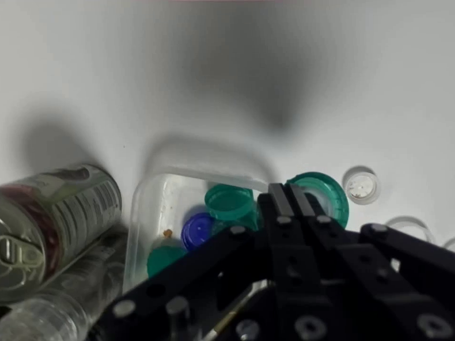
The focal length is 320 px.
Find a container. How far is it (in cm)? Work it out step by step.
Position in the image: (17, 228)
Edge pixels: (17, 181), (45, 281)
Size in pixels = √((45 - 17)² + (281 - 181)²) = 104 px
Real size ≈ 6.9 cm
Depth = focal length · real size / size in pixels = 320 · 6.9 / 104 = 21.2 cm
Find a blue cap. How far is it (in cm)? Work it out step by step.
Position in the image: (196, 232)
Edge pixels: (183, 244), (211, 216)
Size in pixels = √((211 - 183)² + (244 - 216)²) = 40 px
Real size ≈ 3.6 cm
Depth = focal length · real size / size in pixels = 320 · 3.6 / 40 = 28.8 cm
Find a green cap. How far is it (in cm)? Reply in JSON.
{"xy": [227, 199], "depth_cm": 26.5}
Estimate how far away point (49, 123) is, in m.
0.295
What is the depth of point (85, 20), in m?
0.273
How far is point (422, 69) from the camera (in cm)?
24.5
